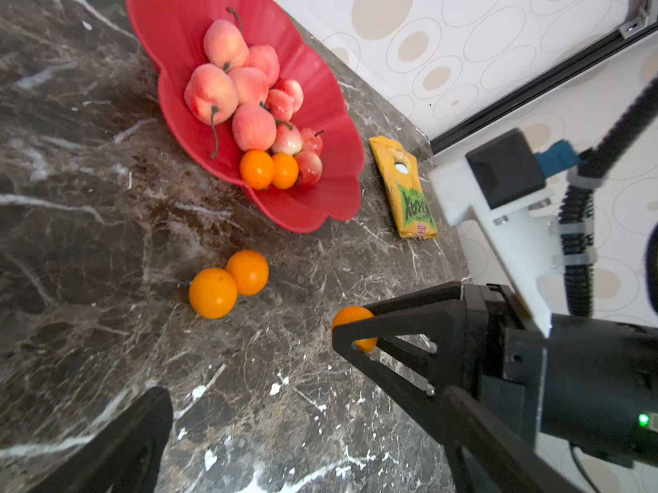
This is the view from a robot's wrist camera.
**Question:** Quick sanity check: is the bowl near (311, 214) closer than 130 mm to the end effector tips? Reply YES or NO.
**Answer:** NO

